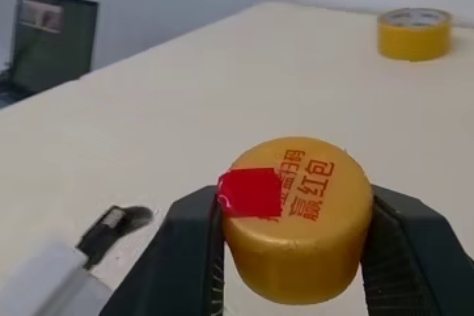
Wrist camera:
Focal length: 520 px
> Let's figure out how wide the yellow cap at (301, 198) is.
1.0 inches
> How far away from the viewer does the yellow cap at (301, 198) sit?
3.6 inches
